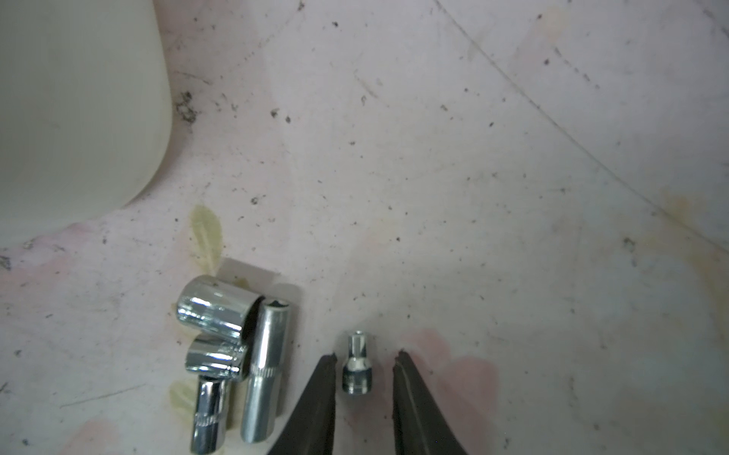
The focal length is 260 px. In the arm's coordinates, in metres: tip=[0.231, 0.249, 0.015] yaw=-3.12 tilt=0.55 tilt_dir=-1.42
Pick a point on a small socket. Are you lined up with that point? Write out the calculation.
Small socket: at (357, 366)
Going straight down, the gripper lands at: (362, 367)
Gap right in the picture ≈ -0.003 m
Gap up in the picture ≈ 0.000 m
Picture right, in the arm's axes = (cos(yaw), sin(yaw)) = (cos(-3.12), sin(-3.12)) = (-1.000, -0.022)
Picture up, in the arm's axes = (-sin(yaw), cos(yaw)) = (0.022, -1.000)
Move = gap right * picture right + gap up * picture up = -0.003 * (-1.000, -0.022) + 0.000 * (0.022, -1.000) = (0.003, 0.000) m
Target = tip + move = (0.231, 0.249) + (0.003, 0.000) = (0.234, 0.249) m
Distance to move = sqrt(0.003^2 + 0.000^2) = 0.003 m
Lined up (within 0.02 m)? 0.003 < 0.02, so yes
